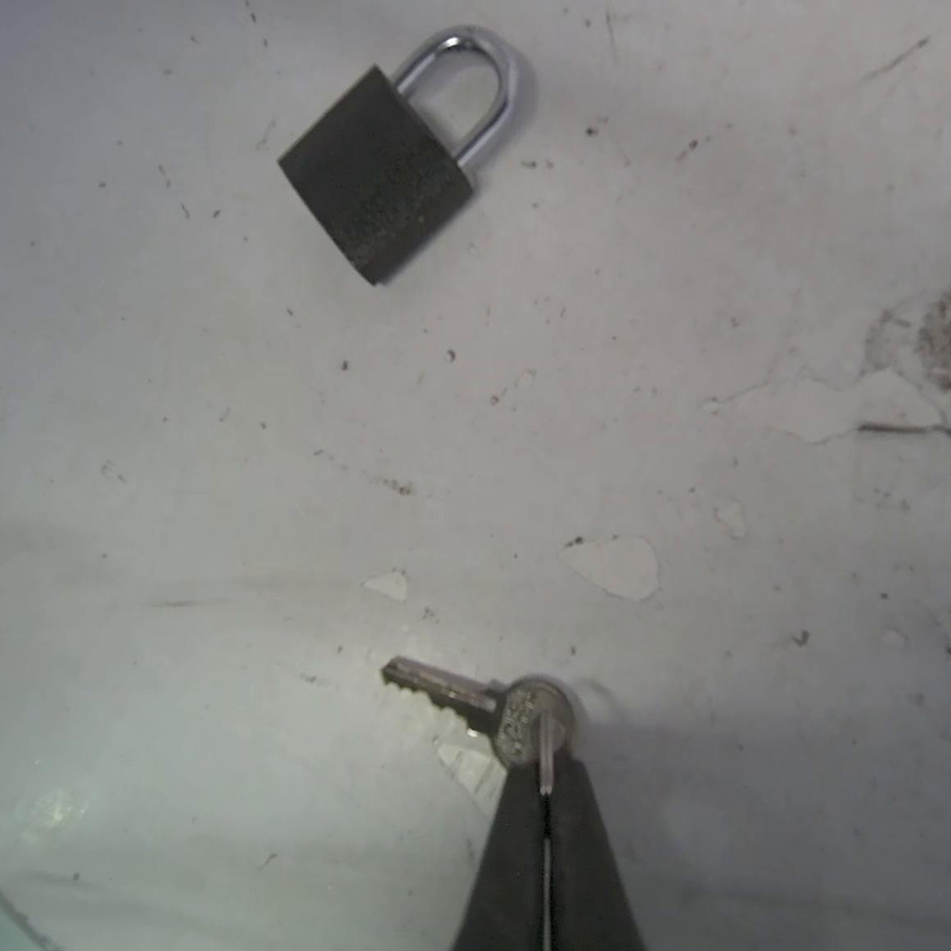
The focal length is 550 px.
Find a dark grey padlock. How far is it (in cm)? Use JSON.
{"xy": [373, 172], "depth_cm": 10.9}
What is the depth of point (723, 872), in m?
0.095
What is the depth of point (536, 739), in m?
0.102
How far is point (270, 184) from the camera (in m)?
0.128
